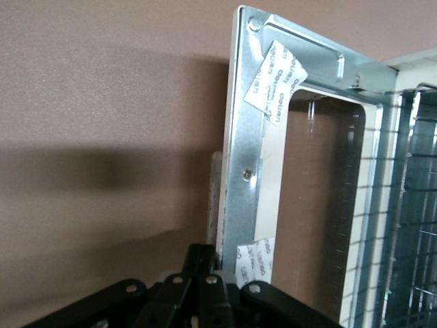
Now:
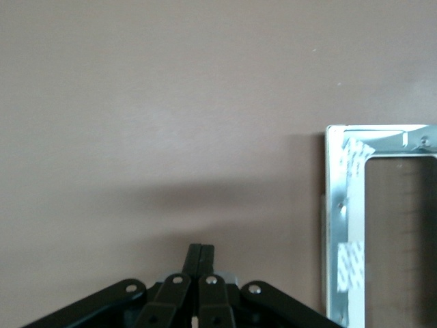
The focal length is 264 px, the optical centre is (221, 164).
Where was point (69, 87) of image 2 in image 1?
out of view
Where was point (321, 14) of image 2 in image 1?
out of view
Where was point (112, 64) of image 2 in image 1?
out of view
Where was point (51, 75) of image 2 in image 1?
out of view
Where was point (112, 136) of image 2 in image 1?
out of view
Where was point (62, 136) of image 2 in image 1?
out of view
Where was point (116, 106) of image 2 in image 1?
out of view
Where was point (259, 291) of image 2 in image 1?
on the gripper
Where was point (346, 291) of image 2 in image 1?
hidden
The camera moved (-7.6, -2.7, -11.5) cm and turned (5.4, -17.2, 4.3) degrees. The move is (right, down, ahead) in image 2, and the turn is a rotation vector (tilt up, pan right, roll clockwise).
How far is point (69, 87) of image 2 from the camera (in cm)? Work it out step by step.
Same point in image 1: out of view, so can't triangulate
Depth by eye ≈ 27.5 cm
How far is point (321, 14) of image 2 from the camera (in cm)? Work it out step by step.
Same point in image 1: out of view, so can't triangulate
Depth by eye ≈ 31.1 cm
